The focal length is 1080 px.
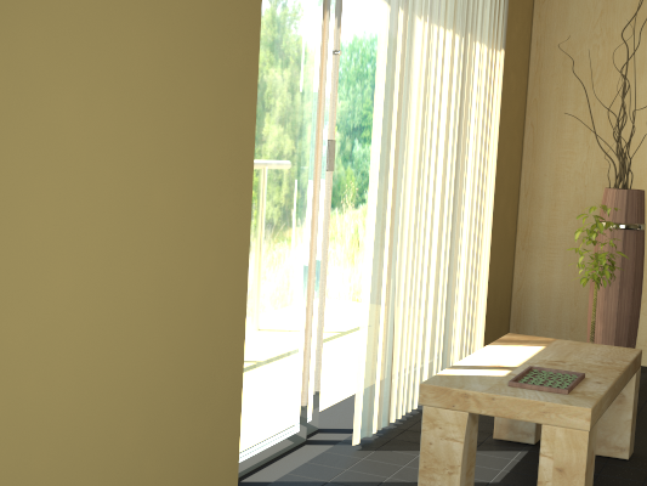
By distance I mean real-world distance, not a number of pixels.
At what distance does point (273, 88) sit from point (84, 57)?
4.20ft

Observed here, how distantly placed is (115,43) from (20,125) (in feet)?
1.23

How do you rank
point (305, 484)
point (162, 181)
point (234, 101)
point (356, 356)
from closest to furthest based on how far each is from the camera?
point (162, 181) → point (234, 101) → point (305, 484) → point (356, 356)

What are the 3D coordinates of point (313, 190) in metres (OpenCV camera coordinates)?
(-0.04, -0.19, 3.89)

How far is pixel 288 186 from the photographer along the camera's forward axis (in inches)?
146

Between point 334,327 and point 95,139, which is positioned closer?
point 95,139

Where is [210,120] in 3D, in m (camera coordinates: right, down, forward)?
(-0.30, -0.32, 2.84)

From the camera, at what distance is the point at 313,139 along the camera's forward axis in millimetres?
3861

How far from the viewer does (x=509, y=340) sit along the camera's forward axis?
411cm

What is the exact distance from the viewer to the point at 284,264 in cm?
373

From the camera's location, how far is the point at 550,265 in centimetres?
606

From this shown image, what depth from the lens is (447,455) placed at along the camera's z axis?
3247mm

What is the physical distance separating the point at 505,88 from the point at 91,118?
361 centimetres

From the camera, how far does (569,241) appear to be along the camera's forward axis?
6.01 metres

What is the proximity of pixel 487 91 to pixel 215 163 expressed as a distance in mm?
2532

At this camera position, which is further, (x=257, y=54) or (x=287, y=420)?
(x=287, y=420)

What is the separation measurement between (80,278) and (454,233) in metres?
2.70

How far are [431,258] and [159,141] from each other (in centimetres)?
214

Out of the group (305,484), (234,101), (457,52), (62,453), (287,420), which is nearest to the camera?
(62,453)

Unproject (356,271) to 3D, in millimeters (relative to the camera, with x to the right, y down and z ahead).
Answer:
(255, 222, 8384)

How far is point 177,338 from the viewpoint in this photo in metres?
2.78

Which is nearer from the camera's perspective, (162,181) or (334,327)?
(162,181)

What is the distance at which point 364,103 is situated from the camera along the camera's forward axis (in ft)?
27.0
